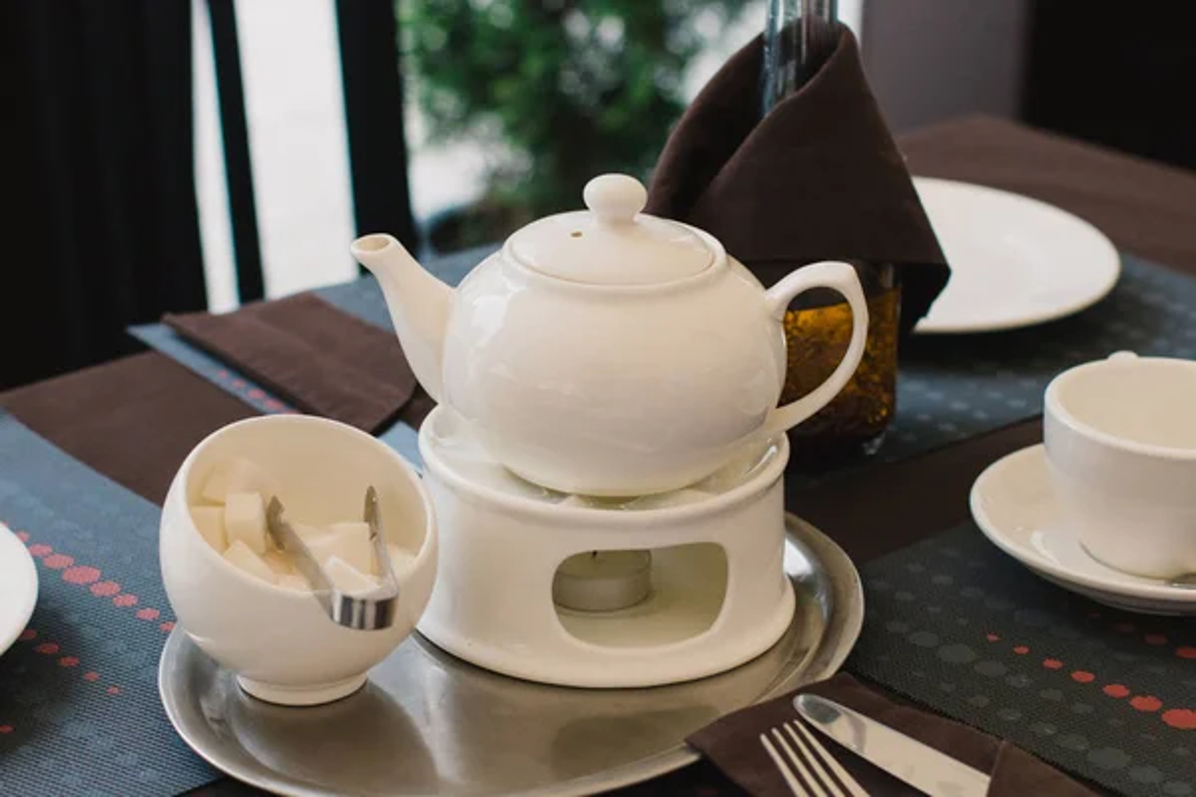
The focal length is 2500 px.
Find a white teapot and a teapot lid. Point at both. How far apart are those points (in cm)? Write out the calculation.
White teapot: pixel (606, 347), depth: about 99.6 cm
Teapot lid: pixel (612, 240), depth: about 102.7 cm
Gap across the image: about 4.5 cm
Depth gap = 102.7 - 99.6 = 3.1 cm
Total distance = sqrt(gap across the image^2 + depth gap^2) = sqrt(4.5^2 + 3.1^2) = 5.5 cm
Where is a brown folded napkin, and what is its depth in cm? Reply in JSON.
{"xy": [798, 178], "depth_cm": 118.8}
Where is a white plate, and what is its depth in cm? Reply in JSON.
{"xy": [1011, 260], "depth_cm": 149.4}
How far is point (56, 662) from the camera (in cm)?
105.6
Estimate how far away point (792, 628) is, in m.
1.070
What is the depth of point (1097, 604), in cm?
110.2
